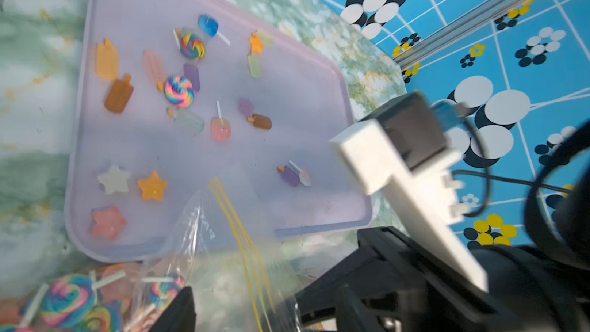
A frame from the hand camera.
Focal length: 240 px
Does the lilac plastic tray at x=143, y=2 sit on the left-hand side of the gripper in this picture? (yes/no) yes
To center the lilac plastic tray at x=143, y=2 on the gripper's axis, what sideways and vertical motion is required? left by 119 mm, then up by 111 mm
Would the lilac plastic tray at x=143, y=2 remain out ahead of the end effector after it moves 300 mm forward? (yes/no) no
